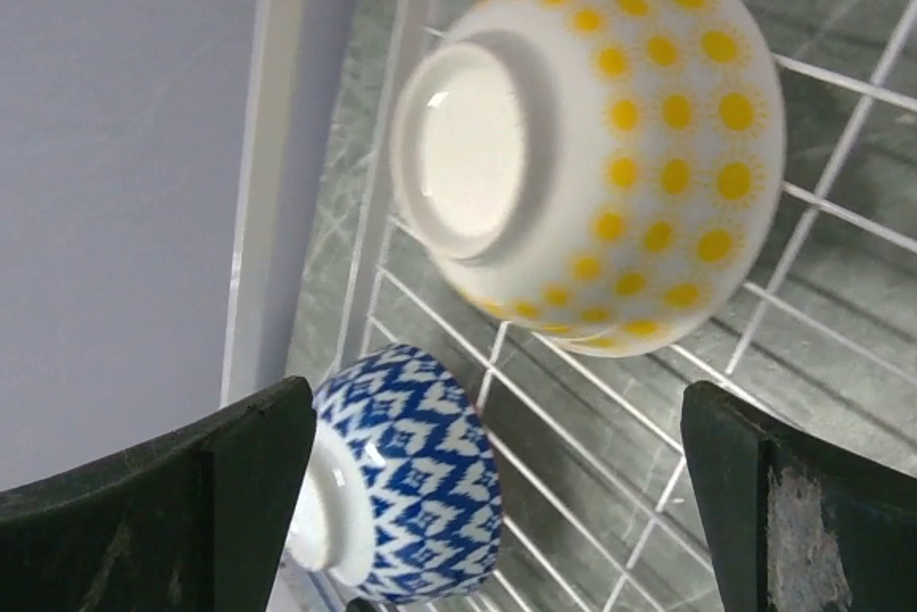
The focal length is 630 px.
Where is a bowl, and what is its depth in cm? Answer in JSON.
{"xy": [588, 137], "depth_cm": 13.9}
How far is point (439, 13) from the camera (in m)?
0.307
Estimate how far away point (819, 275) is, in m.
0.196
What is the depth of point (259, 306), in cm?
26.2
